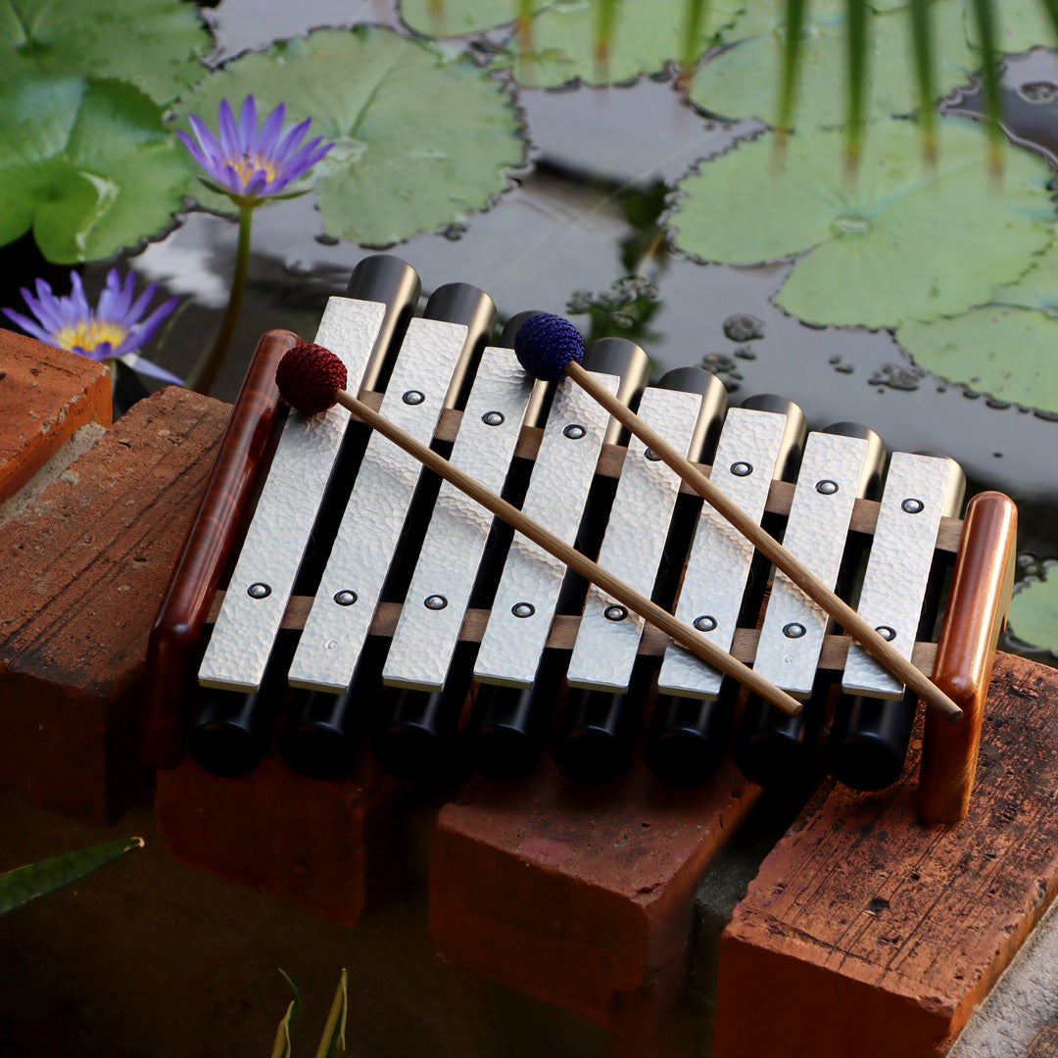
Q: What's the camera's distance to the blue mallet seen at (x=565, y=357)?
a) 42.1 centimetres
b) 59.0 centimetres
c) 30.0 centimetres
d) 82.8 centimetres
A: d)
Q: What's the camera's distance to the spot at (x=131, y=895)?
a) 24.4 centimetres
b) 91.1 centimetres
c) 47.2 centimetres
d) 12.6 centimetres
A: b)
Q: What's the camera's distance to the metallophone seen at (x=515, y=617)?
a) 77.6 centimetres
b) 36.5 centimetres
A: a)
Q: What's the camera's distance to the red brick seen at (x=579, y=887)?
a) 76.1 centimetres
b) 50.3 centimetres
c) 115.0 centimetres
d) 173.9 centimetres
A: a)
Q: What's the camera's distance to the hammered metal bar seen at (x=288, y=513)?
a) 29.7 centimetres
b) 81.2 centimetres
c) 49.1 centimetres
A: b)
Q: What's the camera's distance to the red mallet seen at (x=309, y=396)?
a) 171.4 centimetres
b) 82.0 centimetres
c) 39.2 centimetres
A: b)
